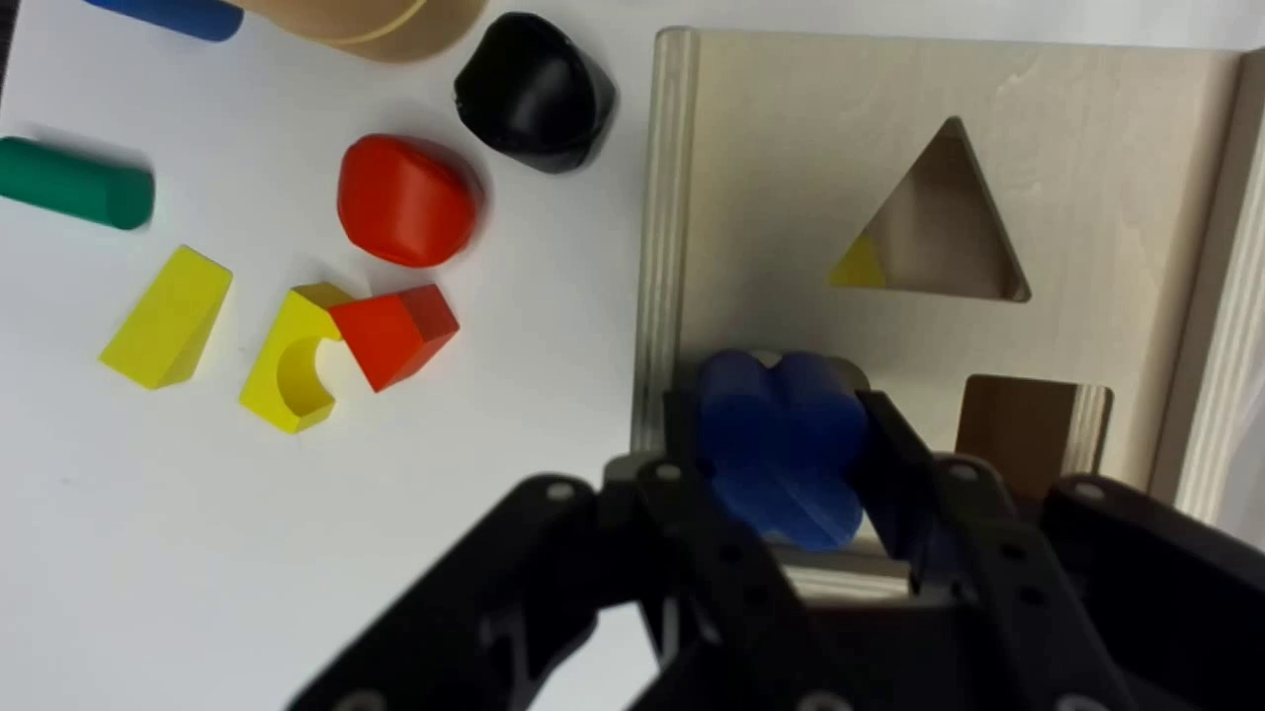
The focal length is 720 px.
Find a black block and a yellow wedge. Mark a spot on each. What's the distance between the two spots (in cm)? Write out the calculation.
Black block: at (534, 94), depth ≈ 26.6 cm
Yellow wedge: at (169, 316), depth ≈ 34.0 cm
Difference in the image plane ≈ 19.8 cm
Depth difference = 34.0 − 26.6 = 7.4 cm
Total distance = √(difference in the image plane² + depth difference²) = √(19.8² + 7.4²) = 21.1 cm
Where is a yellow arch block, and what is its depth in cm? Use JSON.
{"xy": [288, 366], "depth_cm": 32.7}
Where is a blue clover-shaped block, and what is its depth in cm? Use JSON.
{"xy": [781, 474], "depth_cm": 15.3}
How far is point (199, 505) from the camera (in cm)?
37.7
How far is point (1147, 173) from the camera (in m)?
0.169
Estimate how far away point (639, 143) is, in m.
0.310
